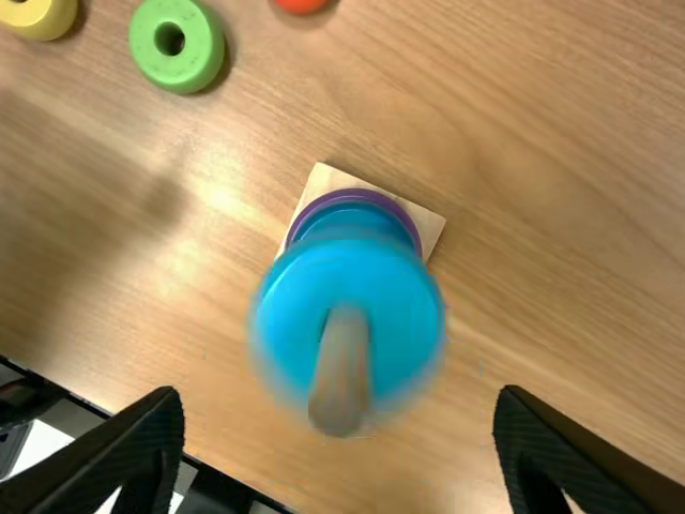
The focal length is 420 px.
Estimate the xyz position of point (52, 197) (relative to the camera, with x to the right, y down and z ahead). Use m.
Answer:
(-0.186, -0.040, 0.270)

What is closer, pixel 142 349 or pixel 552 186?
pixel 552 186

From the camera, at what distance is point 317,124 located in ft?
0.833

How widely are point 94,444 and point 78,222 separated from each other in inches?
9.88

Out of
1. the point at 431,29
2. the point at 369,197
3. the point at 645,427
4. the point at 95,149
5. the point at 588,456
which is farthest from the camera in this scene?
the point at 645,427

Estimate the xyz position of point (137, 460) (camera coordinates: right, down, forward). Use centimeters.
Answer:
(-3.7, 3.7, 7.6)

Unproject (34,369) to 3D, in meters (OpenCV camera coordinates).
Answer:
(-0.216, 0.080, 0.295)

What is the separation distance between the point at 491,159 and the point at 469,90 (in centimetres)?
4.3

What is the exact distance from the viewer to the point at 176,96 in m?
0.254

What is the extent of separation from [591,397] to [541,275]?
0.316ft

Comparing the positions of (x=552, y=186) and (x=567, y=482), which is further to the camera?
(x=552, y=186)

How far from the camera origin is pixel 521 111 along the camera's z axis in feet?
0.810

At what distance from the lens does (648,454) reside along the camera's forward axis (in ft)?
0.949

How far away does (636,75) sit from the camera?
240mm

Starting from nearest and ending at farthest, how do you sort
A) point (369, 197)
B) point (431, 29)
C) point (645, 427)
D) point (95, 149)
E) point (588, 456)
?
point (588, 456) → point (369, 197) → point (431, 29) → point (95, 149) → point (645, 427)

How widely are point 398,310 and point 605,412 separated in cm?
24.4

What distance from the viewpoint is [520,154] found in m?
0.252

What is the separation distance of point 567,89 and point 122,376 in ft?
1.136

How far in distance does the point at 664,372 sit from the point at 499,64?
0.230m

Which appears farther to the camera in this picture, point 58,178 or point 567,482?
point 58,178

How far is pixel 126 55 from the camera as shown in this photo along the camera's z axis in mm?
251

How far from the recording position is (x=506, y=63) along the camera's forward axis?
242 millimetres

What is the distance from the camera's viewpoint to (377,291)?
130 mm
